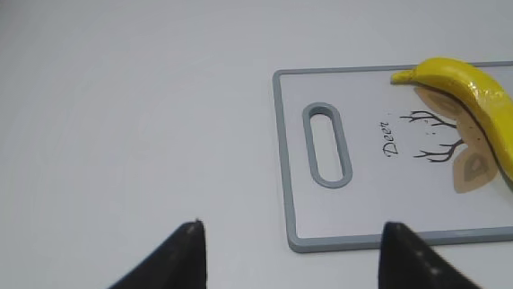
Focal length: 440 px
Is there more horizontal room between the board @ 423,173 and the left edge of the photo than between it and the right edge? yes
Suppose the picture is shown in a mirror. Does the board @ 423,173 then appear on the left? yes
